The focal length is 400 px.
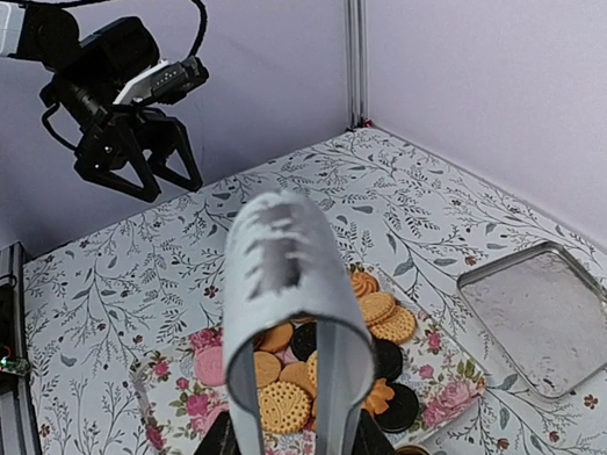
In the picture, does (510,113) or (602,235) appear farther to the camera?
(510,113)

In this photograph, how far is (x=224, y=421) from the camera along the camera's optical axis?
0.084 meters

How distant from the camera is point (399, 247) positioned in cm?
49.7

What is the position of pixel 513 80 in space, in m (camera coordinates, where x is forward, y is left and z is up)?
(0.509, -0.317, 0.218)

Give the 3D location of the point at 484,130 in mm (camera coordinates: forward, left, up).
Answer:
(593, -299, 158)

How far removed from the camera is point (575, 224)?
1.644 feet

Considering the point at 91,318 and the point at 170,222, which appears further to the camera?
the point at 170,222

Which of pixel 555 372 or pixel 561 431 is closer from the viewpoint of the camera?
pixel 561 431

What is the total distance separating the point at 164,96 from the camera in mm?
349

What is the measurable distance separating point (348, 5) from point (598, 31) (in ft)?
1.571

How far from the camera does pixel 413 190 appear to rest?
0.597 metres

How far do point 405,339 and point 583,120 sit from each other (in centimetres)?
38.7

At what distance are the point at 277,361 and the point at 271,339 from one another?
26 mm

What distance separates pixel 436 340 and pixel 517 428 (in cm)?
12.1

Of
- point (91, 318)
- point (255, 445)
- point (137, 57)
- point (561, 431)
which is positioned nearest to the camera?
point (255, 445)

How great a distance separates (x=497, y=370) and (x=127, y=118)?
1.428 ft

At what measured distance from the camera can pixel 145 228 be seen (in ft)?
1.870

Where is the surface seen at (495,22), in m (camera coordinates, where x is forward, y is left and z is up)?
(0.489, -0.288, 0.303)

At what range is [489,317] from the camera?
0.393 meters

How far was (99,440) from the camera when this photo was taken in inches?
11.99

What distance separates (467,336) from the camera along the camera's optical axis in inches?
14.97

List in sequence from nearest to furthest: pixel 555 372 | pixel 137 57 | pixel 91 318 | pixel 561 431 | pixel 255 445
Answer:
1. pixel 255 445
2. pixel 561 431
3. pixel 555 372
4. pixel 137 57
5. pixel 91 318

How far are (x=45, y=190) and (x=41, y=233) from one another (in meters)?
0.083
